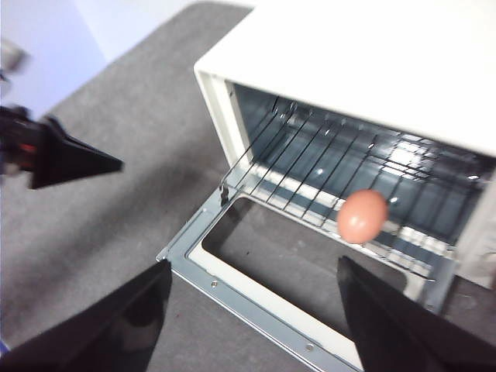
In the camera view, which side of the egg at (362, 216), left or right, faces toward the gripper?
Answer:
Left.
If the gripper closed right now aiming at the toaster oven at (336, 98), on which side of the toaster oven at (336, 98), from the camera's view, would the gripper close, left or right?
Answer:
Left.
